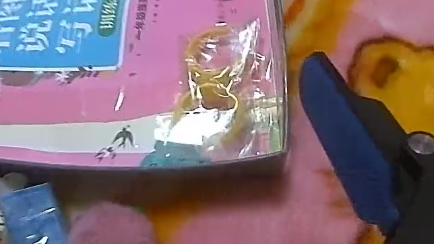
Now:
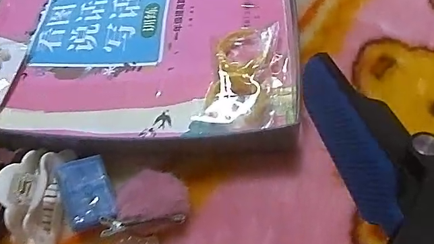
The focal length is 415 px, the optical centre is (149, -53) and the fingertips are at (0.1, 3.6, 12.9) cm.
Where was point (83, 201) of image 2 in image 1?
[30, 239]
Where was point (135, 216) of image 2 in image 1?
out of view
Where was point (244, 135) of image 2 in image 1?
[221, 163]
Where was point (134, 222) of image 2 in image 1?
out of view
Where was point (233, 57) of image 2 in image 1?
[205, 63]
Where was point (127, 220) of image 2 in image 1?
out of view
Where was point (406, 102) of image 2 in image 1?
[411, 111]
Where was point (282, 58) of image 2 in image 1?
[264, 63]
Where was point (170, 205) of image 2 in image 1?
out of view
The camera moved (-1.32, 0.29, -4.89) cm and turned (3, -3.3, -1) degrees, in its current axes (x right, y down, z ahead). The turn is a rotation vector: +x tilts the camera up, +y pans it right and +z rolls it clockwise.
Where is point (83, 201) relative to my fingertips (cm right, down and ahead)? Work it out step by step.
In image 1: (30, 239)
Lens distortion: too large to triangulate
Estimated depth: about 20.6 cm
Right of the camera: about -3.9 cm
Down from the camera: about 14.8 cm
From the fingertips = (right, down, depth) - fingertips = (-3.9, 14.8, 20.6) - (0.1, 3.6, 12.9) = (-4.0, 11.2, 7.7) cm
If I closed now, would that point be between the fingertips? no
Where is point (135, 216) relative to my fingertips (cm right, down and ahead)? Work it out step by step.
In image 1: out of view, so can't triangulate
Estimated depth: about 18.9 cm
Right of the camera: about -0.7 cm
Down from the camera: about 14.5 cm
From the fingertips = (right, down, depth) - fingertips = (-0.7, 14.5, 18.9) - (0.1, 3.6, 12.9) = (-0.8, 10.9, 6.0) cm
If I closed now, would that point be between the fingertips? no
